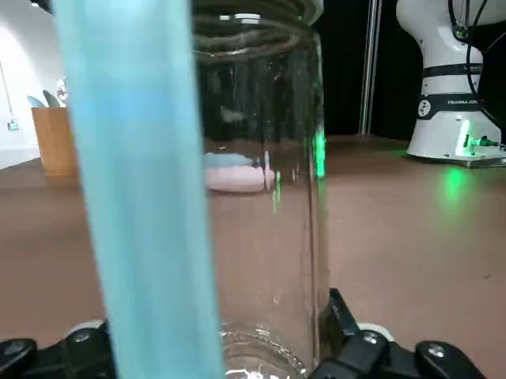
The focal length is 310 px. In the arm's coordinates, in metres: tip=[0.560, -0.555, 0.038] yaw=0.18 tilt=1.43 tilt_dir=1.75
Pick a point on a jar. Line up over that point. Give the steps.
Jar: at (261, 197)
Spot straight below the gripper: (241, 356)
Error right in the picture ≈ 0.014 m
Error up in the picture ≈ -0.032 m, ignoring height (the point only appears above the landing spot because of the viewpoint)
Picture right, in the arm's axes = (cos(yaw), sin(yaw)) = (cos(0.18), sin(0.18)) = (0.984, 0.179)
Picture up, in the arm's axes = (-sin(yaw), cos(yaw)) = (-0.179, 0.984)
Move = error right * picture right + error up * picture up = 0.014 * (0.984, 0.179) + (-0.032) * (-0.179, 0.984) = (0.020, -0.029) m
New position = tip + move = (0.560, -0.555) + (0.020, -0.029) = (0.580, -0.584) m
Length of the move = sqrt(0.020^2 + (-0.029)^2) = 0.035 m
Already lined up (within 0.02 m)? 0.035 >= 0.02, so no
